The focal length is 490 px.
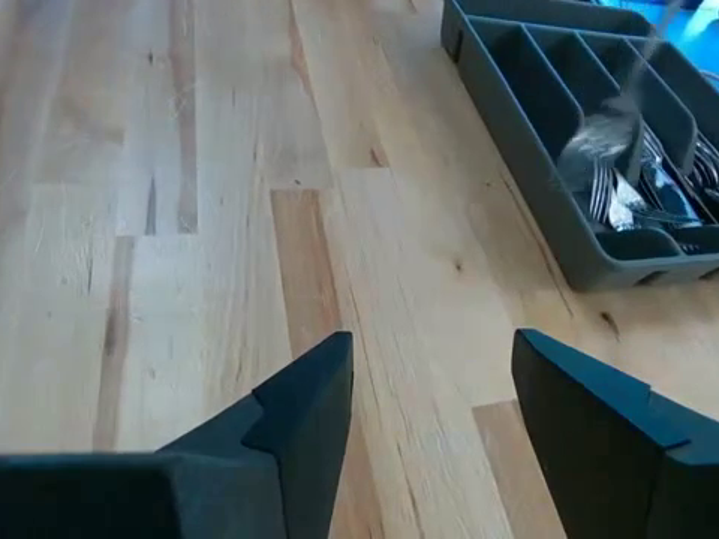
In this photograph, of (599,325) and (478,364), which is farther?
(599,325)

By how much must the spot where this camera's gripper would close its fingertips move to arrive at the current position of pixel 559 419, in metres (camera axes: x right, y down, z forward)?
(0.016, 0.007, -0.027)

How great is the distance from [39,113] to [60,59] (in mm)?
60

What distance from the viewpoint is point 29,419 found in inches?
8.40

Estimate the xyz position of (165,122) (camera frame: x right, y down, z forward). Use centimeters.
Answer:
(-13.1, -10.0, 33.7)

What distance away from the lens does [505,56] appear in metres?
0.434

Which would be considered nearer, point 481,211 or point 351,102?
point 481,211

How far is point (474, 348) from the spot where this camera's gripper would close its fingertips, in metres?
0.173

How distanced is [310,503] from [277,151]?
0.297 metres

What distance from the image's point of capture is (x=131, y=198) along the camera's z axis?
29.4 cm

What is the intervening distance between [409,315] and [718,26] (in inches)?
146.17

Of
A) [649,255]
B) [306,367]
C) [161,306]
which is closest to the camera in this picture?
[306,367]

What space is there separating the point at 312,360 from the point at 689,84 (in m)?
0.518

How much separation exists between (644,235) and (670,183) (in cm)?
11.7

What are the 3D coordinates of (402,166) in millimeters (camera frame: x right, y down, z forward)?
(32, -75, 352)

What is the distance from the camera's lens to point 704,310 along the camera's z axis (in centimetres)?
32.1

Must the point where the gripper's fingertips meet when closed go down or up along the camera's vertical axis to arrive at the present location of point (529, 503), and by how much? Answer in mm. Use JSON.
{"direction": "down", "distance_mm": 93}

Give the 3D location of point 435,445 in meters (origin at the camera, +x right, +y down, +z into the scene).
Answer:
(0.037, 0.086, 0.235)

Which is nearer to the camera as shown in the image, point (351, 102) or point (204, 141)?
point (204, 141)

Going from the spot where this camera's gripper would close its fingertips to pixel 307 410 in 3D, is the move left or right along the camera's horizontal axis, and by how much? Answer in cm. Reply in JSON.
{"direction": "left", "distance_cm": 2.5}

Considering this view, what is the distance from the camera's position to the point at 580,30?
44.0 centimetres

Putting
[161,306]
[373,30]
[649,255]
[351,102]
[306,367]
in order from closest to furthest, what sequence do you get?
[306,367]
[161,306]
[649,255]
[351,102]
[373,30]

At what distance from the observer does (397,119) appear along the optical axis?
385mm

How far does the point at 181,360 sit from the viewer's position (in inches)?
9.45

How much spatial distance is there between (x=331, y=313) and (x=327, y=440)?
0.193 meters

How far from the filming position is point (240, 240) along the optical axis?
28.9 centimetres

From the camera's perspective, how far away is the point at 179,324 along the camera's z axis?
0.251m
